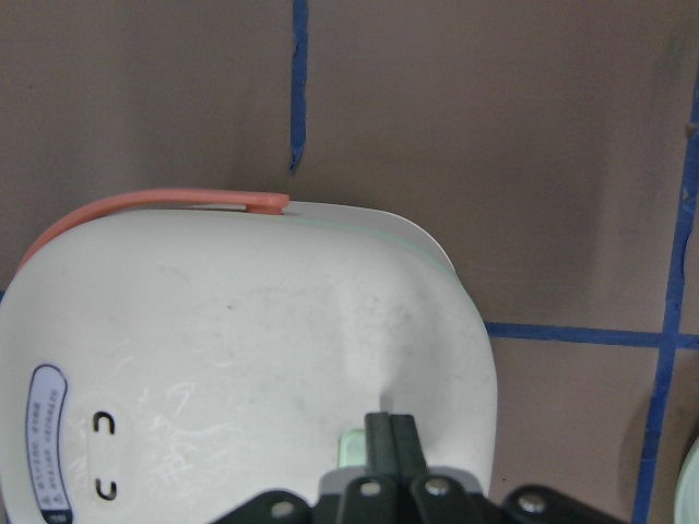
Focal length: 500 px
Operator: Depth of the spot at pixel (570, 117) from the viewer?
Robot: It's about 308 millimetres away.
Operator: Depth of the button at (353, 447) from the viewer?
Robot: It's about 161 millimetres away.
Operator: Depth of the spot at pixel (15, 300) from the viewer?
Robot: It's about 176 millimetres away.
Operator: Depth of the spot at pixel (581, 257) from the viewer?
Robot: It's about 322 millimetres away.
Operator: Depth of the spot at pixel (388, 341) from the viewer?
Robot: It's about 156 millimetres away.
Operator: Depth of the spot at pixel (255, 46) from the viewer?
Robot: It's about 324 millimetres away.
